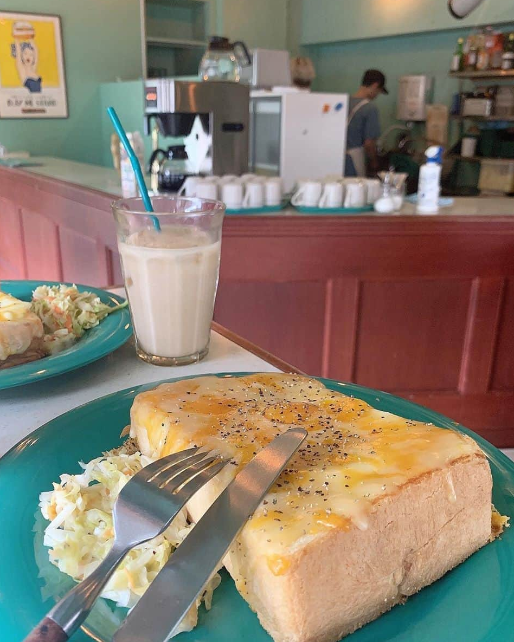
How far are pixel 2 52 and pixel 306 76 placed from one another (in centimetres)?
320

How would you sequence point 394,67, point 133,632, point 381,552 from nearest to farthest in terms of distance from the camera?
1. point 133,632
2. point 381,552
3. point 394,67

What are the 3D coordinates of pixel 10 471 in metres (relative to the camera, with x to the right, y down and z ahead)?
(-0.30, 0.18, 0.70)

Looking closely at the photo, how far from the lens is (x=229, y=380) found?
2.88 ft

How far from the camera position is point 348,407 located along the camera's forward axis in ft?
2.58

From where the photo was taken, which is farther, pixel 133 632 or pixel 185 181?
pixel 185 181

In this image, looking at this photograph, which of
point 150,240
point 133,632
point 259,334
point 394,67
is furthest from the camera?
point 394,67

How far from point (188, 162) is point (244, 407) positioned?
292 cm

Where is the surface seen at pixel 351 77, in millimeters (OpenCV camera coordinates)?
(1197, -3107, 7459)

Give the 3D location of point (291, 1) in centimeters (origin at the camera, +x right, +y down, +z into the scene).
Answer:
(44, -399, 732)

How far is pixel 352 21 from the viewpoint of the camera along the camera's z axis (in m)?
6.87

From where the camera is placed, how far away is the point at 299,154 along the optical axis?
408cm

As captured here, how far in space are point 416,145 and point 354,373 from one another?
4830mm

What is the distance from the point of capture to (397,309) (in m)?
2.84

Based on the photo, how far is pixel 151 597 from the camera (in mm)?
474

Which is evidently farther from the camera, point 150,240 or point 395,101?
point 395,101

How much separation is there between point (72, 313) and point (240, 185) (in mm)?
1663

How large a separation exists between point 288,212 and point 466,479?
2.17 metres

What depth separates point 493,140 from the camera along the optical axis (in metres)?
6.03

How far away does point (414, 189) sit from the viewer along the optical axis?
623 cm

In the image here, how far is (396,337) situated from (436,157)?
88cm

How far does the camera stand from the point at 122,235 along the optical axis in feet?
3.62
